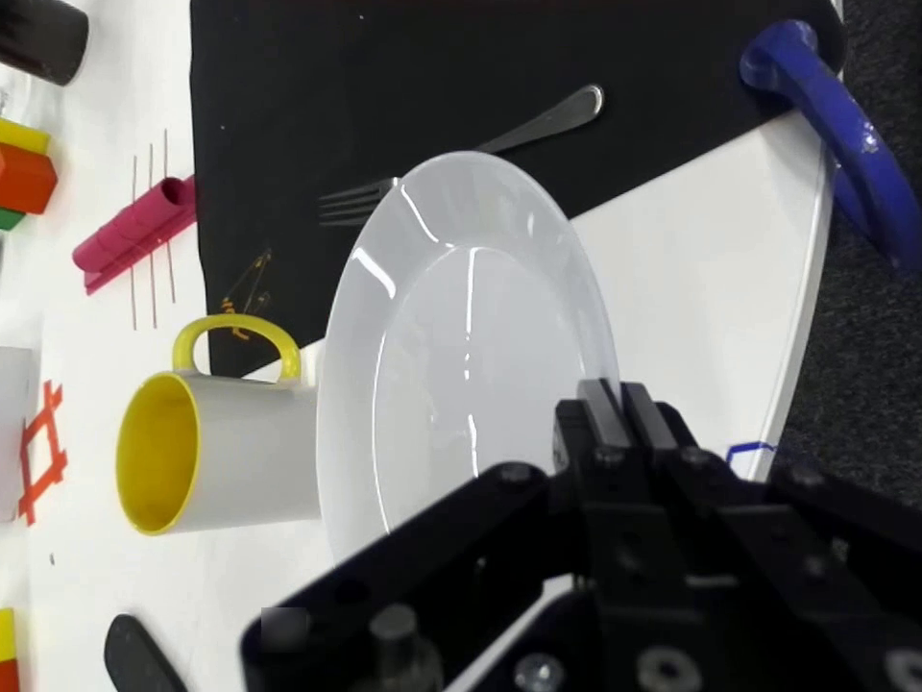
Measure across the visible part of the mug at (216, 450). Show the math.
Real span: about 11.5 cm
Edge pixels: (211, 315), (219, 527)
Span in the image = sqrt((219 - 211)^2 + (527 - 315)^2) = 212 px
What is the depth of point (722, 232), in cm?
27.3
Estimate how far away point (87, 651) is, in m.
0.537
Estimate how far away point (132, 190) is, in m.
0.601
